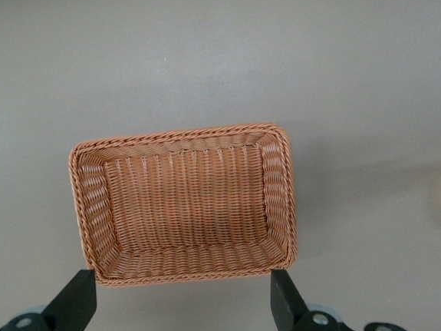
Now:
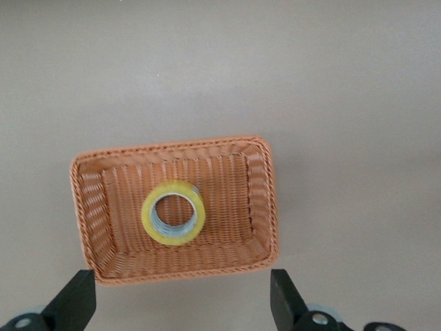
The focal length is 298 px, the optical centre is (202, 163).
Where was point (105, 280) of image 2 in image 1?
[106, 281]
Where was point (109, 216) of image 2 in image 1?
[112, 212]
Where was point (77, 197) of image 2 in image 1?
[77, 191]
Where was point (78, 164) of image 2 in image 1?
[77, 155]
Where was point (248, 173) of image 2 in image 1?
[264, 166]
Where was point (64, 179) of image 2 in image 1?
[64, 171]
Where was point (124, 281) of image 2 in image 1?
[127, 282]
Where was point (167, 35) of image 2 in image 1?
[175, 15]
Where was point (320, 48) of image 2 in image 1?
[344, 27]
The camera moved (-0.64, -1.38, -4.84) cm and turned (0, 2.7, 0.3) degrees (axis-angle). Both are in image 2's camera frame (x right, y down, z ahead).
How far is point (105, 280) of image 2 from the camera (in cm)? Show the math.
In image 1: (106, 281)
Lens distortion: small
Without the rotation = (106, 281) rotated by (0, -2.7, -0.3) degrees = (91, 283)
Shift in x = 91 - 105 = -14 px
Pixels from centre = 91 - 202 = -111 px
Depth = (focal length * move right - pixels from centre * move ahead) / shift = (298 * (-0.64) - (-111) * (-4.84)) / (-14) = (-190.72 - 537.24) / (-14) = -727.96 / (-14) = 52.0 cm
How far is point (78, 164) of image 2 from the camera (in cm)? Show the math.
In image 1: (77, 155)
Lens distortion: small
Without the rotation = (77, 155) rotated by (0, -2.7, -0.3) degrees = (60, 156)
Shift in x = 60 - 78 = -18 px
Pixels from centre = 60 - 202 = -142 px
Depth = (focal length * move right - pixels from centre * move ahead) / shift = (298 * (-0.64) - (-142) * (-4.84)) / (-18) = (-190.72 - 687.28) / (-18) = -878 / (-18) = 48.8 cm
